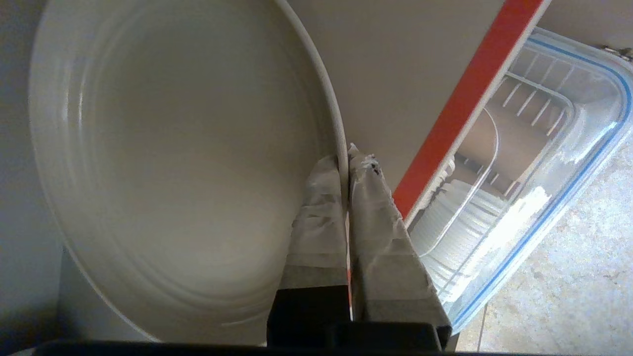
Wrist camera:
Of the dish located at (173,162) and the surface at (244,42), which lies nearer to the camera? surface at (244,42)
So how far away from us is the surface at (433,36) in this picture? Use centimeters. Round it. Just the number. 11
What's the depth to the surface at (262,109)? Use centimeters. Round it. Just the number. 15
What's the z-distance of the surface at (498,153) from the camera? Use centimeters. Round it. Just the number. 26
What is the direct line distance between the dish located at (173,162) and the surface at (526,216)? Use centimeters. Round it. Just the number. 27
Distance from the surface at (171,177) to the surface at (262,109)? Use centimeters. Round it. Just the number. 8
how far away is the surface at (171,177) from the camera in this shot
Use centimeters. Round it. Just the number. 19
